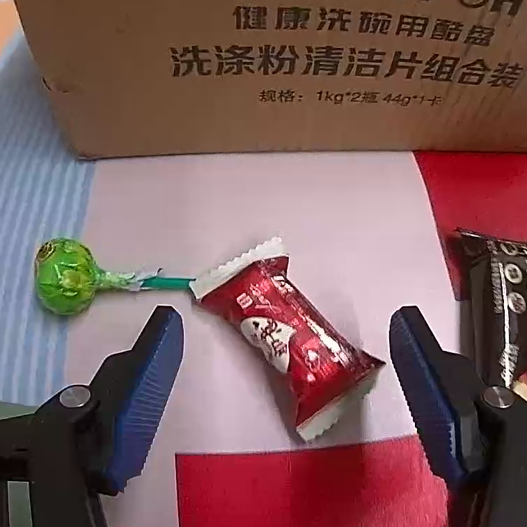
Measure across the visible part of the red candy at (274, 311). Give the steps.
Real size: about 5.9 cm
Endpoints: (235, 258), (346, 406)
Apparent size = sqrt((346 - 235)^2 + (406 - 258)^2) = 185 px
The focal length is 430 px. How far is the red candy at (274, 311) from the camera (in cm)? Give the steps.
Depth = focal length * real size / apparent size = 430 * 5.9 / 185 = 13.7 cm
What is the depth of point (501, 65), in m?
0.142
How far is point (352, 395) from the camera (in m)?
0.123
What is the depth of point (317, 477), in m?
0.113
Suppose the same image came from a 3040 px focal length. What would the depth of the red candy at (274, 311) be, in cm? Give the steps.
Depth = focal length * real size / apparent size = 3040 * 5.9 / 185 = 97.0 cm
